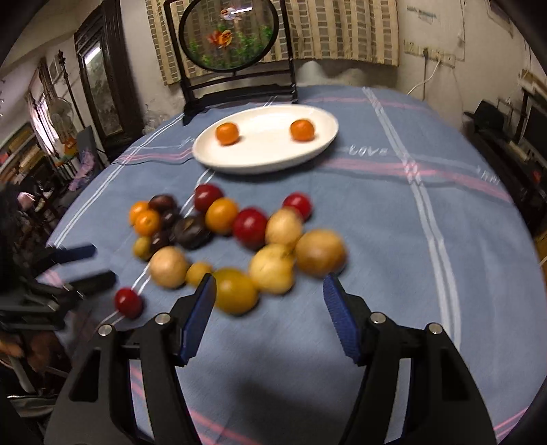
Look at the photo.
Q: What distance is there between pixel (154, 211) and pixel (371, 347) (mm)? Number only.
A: 264
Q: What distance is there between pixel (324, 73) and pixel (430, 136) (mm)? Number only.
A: 902
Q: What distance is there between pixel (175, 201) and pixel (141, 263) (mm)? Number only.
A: 91
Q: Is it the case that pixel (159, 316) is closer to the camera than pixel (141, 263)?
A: yes
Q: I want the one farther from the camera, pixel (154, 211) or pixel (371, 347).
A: pixel (154, 211)
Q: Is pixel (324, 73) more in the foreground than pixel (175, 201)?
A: no
